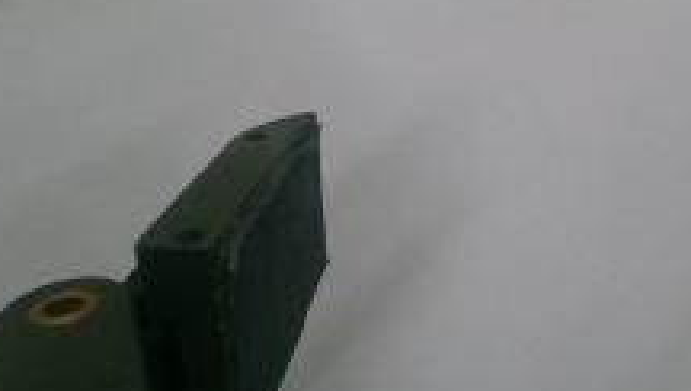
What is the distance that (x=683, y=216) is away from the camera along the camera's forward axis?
0.602 ft

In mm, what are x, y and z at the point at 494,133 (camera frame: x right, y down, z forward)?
(40, -17, 183)

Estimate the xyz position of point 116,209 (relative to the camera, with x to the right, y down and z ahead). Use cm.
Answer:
(-4.7, 0.3, 15.7)

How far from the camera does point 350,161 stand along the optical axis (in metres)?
0.172

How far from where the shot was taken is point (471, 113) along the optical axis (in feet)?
0.604

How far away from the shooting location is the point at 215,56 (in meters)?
0.177

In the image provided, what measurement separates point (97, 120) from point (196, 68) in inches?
0.99

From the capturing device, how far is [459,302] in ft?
0.531

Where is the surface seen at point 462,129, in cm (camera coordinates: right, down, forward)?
(3.1, -1.7, 18.2)

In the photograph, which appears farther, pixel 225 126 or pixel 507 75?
pixel 507 75

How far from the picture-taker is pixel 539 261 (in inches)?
6.69

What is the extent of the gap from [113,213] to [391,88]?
0.238ft

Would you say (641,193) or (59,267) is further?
(641,193)

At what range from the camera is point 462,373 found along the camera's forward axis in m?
0.155

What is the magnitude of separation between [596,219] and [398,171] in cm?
5.5

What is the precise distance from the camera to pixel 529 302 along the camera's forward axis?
165 mm

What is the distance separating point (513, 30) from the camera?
20.0 cm

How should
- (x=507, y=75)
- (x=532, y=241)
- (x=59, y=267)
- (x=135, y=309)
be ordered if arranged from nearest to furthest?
(x=135, y=309)
(x=59, y=267)
(x=532, y=241)
(x=507, y=75)

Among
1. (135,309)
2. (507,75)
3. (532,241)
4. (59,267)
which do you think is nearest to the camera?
(135,309)

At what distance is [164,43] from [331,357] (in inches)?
3.35

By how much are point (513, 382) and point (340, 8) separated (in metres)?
0.107

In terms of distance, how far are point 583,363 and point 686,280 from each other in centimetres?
4.1
